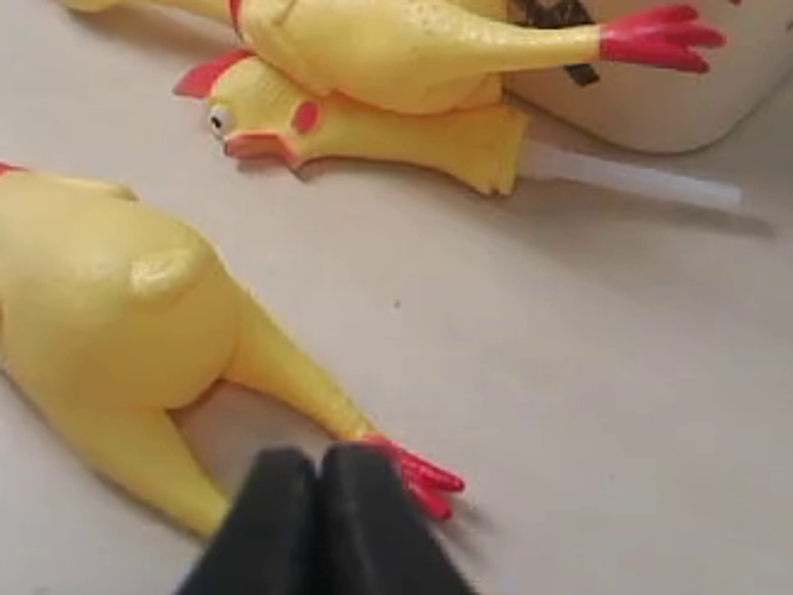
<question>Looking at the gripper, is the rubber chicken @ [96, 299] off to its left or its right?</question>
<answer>Left.</answer>
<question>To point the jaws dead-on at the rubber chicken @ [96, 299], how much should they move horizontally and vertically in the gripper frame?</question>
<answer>2.8 in left, 3.9 in down.</answer>
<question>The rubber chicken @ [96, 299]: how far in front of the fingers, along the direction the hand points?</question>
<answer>Approx. 10.8 in.</answer>
